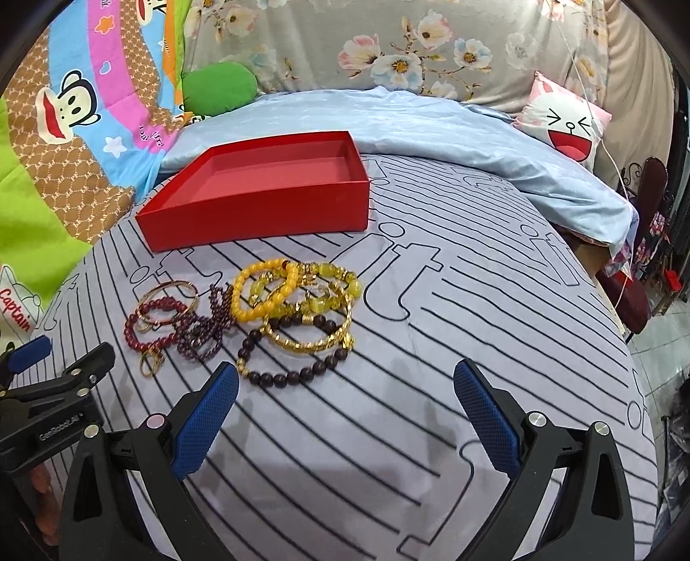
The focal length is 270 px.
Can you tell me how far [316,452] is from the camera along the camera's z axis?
0.393ft

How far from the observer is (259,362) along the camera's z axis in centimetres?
15.8

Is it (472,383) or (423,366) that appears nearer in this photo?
(472,383)

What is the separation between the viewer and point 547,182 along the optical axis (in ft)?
1.261

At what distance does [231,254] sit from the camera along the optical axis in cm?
23.1

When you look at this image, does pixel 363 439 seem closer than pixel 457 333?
Yes

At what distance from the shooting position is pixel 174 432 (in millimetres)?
61

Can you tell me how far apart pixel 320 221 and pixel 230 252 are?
9.0 centimetres

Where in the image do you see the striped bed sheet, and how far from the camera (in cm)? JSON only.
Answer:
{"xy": [431, 345], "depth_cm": 16.4}

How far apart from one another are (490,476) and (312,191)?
24.3 centimetres

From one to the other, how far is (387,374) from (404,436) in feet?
0.129

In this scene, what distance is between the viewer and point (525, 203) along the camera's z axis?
1.066 ft

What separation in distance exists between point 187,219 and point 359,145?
307 millimetres

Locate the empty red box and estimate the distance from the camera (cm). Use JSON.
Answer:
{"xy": [258, 207], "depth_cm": 22.2}

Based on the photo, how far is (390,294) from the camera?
195mm

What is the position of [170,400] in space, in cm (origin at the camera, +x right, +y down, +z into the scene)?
(-11.3, 7.1, 13.4)

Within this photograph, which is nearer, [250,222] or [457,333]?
[457,333]

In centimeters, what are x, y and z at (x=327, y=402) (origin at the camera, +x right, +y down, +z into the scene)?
(-1.0, 6.2, 14.0)

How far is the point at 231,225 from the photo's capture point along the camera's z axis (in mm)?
233
